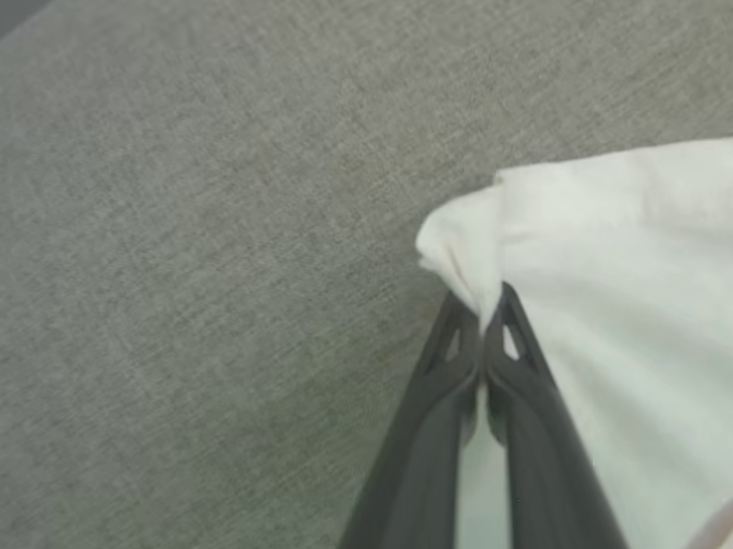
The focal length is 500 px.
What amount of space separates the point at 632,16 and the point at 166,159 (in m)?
0.124

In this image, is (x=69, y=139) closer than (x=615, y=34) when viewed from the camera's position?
No

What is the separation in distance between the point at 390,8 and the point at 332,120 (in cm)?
3.3

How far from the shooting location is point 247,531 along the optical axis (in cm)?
12.7

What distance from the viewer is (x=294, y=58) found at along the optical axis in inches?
5.11

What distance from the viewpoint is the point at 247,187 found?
0.130 m

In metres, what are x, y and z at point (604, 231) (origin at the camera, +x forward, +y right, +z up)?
(0.109, 0.057, 0.011)

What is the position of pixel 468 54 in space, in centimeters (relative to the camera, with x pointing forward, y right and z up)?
(11.9, 2.5, 5.6)

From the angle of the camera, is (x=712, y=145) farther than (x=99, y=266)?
No

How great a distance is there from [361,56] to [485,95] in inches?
1.31

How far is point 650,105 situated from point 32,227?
16.1 cm

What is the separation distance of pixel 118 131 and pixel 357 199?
2.62 inches

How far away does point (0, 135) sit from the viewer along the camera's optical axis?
0.149 metres

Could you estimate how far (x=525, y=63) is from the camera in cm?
11.6

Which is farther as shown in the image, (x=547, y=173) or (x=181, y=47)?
(x=181, y=47)

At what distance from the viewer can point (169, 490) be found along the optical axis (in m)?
0.131

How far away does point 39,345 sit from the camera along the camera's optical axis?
0.140 meters

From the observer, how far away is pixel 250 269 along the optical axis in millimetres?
128

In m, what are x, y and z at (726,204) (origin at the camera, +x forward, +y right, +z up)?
(0.103, 0.086, 0.017)

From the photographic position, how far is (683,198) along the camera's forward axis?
10.6cm
